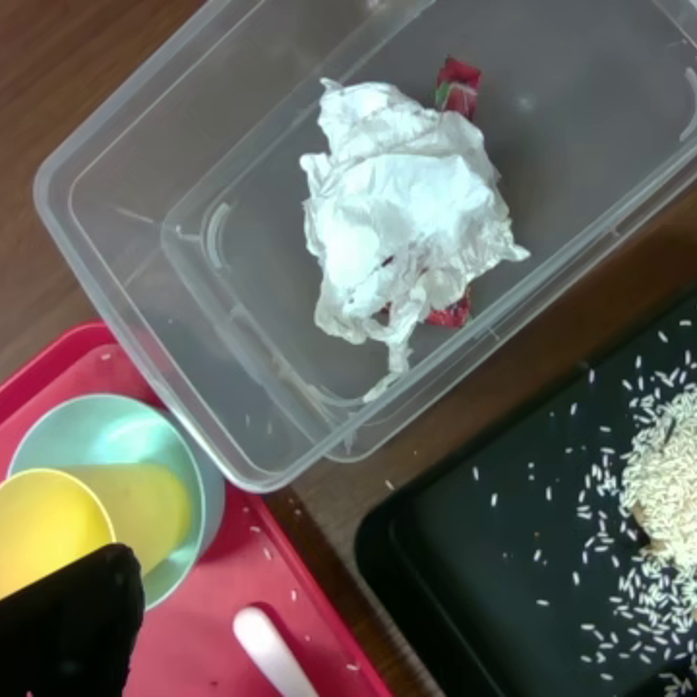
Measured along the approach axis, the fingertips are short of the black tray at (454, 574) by 19 cm.
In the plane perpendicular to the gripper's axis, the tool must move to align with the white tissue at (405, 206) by 2 cm to the left and 0 cm up.
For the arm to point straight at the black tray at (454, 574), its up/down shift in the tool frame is 19 cm down.
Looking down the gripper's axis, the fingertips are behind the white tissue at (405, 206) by 24 cm.
